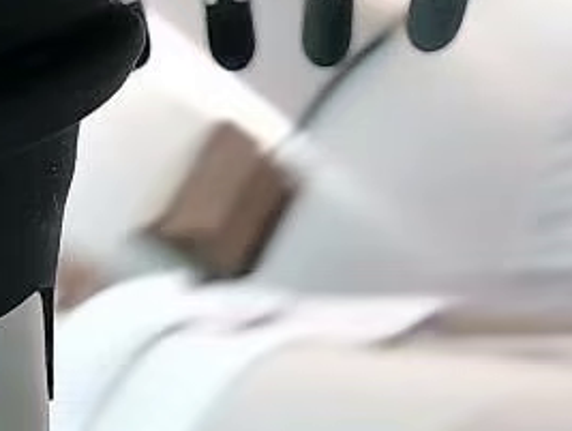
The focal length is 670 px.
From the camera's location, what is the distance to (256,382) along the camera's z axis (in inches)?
27.67

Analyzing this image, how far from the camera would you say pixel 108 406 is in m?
1.004

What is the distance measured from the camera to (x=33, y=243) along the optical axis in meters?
0.063

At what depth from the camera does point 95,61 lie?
6.0 centimetres

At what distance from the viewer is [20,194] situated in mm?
58

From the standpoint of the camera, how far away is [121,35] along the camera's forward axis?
64 millimetres

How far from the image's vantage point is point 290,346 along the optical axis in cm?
76.2

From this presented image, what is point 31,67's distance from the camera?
0.177 feet

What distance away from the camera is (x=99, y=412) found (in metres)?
1.004
